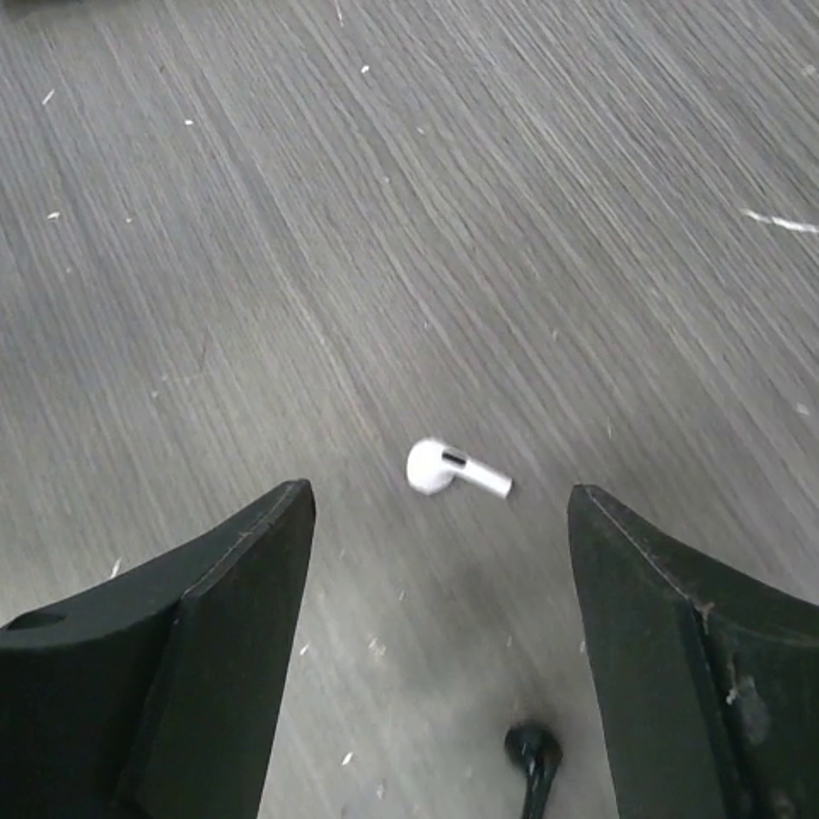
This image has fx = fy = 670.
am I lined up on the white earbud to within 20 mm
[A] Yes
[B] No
B
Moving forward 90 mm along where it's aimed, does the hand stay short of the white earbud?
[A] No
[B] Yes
A
